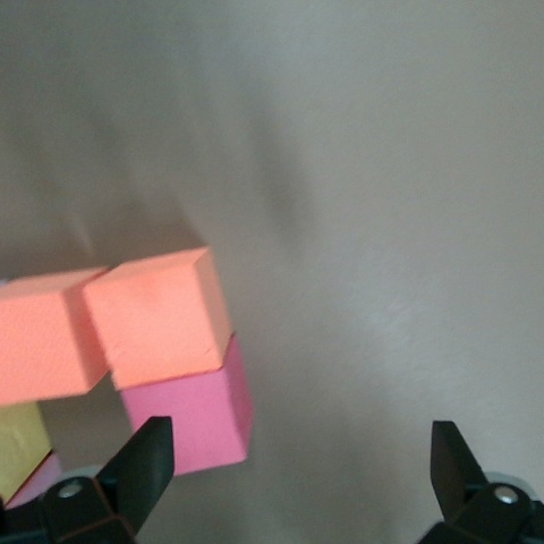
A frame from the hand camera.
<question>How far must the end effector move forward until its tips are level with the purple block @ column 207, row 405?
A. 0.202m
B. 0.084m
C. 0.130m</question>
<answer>B</answer>
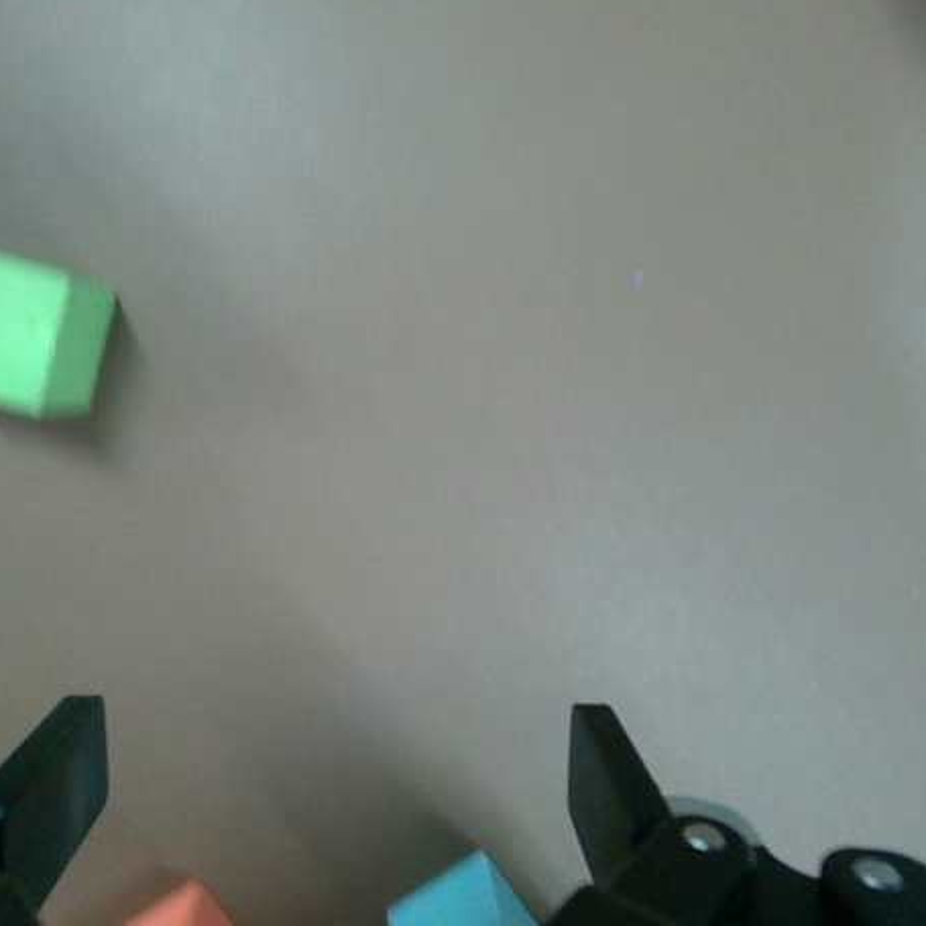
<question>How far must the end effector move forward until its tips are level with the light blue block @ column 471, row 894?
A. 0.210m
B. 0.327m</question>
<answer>A</answer>
